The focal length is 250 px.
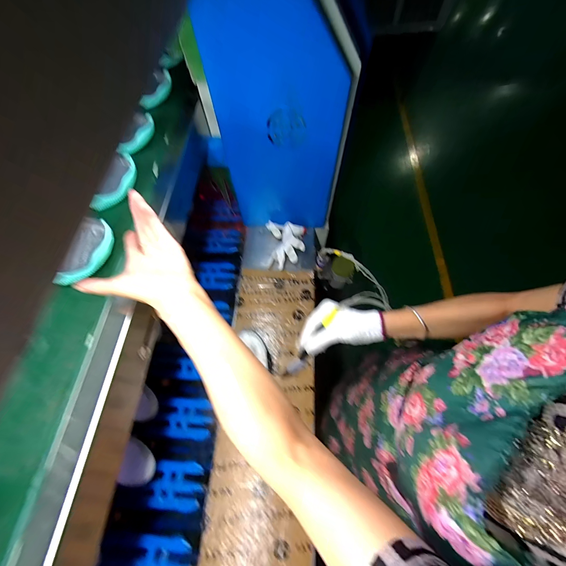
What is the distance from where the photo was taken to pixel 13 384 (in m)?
0.32

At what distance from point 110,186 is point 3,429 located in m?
0.36

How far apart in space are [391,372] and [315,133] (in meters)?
0.56

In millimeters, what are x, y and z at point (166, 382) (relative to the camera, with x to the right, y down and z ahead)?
(-330, 281, 710)

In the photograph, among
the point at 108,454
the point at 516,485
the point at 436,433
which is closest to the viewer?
the point at 516,485

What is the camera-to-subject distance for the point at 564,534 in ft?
0.44

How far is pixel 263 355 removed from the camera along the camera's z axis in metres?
0.66

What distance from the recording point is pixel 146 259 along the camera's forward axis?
12.85 inches

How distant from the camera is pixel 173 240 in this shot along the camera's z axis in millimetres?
333

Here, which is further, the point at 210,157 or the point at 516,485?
the point at 210,157

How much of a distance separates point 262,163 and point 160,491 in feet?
2.79

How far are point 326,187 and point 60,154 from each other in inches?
24.81

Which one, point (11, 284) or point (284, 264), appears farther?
point (284, 264)

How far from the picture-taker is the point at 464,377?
0.787 ft

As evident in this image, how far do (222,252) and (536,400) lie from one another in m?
0.84

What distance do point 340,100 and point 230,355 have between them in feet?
1.87

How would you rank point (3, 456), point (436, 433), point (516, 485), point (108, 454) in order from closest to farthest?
point (516, 485), point (436, 433), point (3, 456), point (108, 454)

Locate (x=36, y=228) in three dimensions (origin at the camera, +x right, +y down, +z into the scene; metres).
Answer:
(-0.392, -0.087, 0.399)

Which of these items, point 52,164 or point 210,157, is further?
point 210,157

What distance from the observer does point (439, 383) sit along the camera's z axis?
26.5 cm

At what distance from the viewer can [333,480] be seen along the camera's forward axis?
231 millimetres

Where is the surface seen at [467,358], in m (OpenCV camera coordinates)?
(0.187, 0.076, 0.254)

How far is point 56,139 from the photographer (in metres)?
0.37
